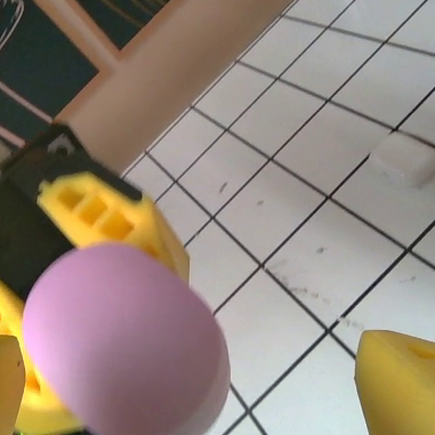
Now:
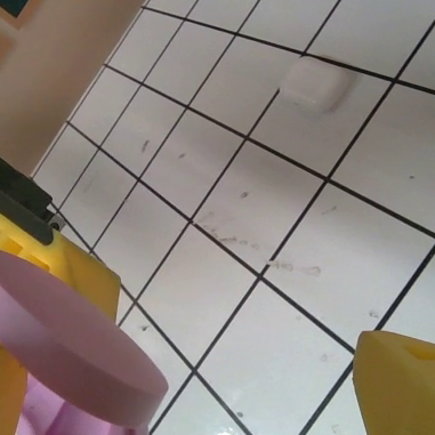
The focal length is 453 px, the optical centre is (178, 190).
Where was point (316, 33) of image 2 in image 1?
[409, 113]
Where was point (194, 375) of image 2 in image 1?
[248, 416]
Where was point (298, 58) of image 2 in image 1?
[389, 133]
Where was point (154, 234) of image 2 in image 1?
[222, 272]
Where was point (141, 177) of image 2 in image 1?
[215, 216]
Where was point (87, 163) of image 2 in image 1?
[161, 194]
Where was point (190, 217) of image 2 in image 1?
[261, 262]
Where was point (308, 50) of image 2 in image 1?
[400, 127]
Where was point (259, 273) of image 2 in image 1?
[328, 327]
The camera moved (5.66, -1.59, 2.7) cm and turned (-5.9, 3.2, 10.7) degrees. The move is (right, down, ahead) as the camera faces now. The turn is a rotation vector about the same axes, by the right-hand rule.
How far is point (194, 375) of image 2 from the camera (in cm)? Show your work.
Match in image 1: (248, 416)
Lens distortion: small
With the camera's turn undone = (248, 416) rotated by (5.9, -3.2, -10.7) degrees = (254, 345)
Parallax in x = 254 − 194 = 60 px
Pixels from centre = 254 − 178 = 76 px
Depth = (focal length × move right − pixels from centre × move ahead) ÷ parallax = (453 × 5.66 − 76 × 2.7) ÷ 60 = (2563.98 − 205.2) ÷ 60 = 2358.78 ÷ 60 = 39.3 cm
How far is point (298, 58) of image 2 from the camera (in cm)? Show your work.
Match in image 1: (389, 133)
Lens distortion: small
With the camera's turn undone = (389, 133) rotated by (5.9, -3.2, -10.7) degrees = (345, 51)
Parallax in x = 345 − 298 = 47 px
Pixels from centre = 345 − 178 = 167 px
Depth = (focal length × move right − pixels from centre × move ahead) ÷ parallax = (453 × 5.66 − 167 × 2.7) ÷ 47 = (2563.98 − 450.9) ÷ 47 = 2113.08 ÷ 47 = 45.0 cm
